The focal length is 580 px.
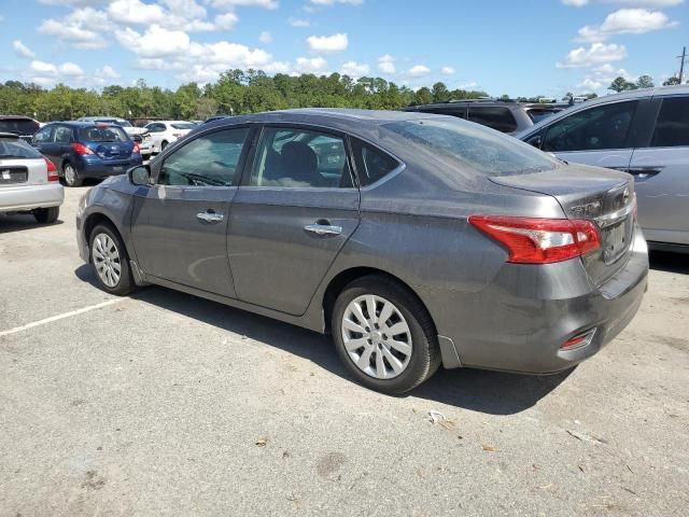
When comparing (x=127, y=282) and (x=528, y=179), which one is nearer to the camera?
(x=528, y=179)

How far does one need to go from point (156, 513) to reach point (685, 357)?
345 cm

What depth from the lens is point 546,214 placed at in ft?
9.17

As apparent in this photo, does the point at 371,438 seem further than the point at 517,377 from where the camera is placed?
No

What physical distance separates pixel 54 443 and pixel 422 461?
75.0 inches

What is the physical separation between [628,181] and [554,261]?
1098 mm

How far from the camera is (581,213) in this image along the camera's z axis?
2.90 m

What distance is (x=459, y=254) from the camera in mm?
2947

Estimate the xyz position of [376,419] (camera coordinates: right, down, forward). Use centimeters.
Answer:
(18, 89, 320)

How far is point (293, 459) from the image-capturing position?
2.85 metres

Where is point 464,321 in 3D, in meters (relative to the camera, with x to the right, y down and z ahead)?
(0.62, 0.33, 3.01)

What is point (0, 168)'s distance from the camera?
8.21 m

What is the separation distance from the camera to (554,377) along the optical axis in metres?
3.66

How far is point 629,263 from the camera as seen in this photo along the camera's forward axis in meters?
3.46

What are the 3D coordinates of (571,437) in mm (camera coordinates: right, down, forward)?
(1169, 925, 2992)

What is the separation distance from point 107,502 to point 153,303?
2.78 meters

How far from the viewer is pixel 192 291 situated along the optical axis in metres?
4.52

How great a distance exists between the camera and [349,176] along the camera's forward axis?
3.48 m

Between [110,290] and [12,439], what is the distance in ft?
7.97

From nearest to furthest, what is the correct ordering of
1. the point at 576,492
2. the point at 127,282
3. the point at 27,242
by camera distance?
the point at 576,492, the point at 127,282, the point at 27,242

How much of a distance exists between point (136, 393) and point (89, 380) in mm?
404

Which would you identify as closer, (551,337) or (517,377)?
(551,337)

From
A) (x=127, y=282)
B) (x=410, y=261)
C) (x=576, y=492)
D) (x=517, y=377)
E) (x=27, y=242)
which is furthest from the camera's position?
(x=27, y=242)
